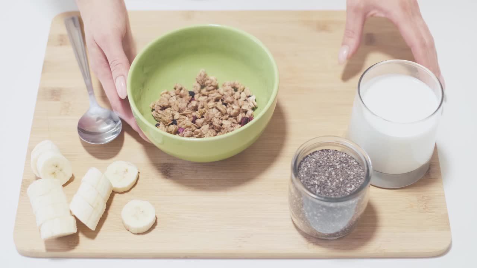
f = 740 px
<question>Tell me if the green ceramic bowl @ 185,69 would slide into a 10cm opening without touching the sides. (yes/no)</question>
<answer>No</answer>
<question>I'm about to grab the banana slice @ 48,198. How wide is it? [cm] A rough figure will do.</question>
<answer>About 3cm.</answer>
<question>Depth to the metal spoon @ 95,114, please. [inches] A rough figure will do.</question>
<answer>30in from the camera.</answer>
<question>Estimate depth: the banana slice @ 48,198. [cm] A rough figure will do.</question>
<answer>Approximately 68cm.</answer>
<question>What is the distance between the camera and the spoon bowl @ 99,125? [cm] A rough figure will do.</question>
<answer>Close to 75cm.</answer>
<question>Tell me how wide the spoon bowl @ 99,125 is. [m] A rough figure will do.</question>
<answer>I'd estimate 0.04m.</answer>
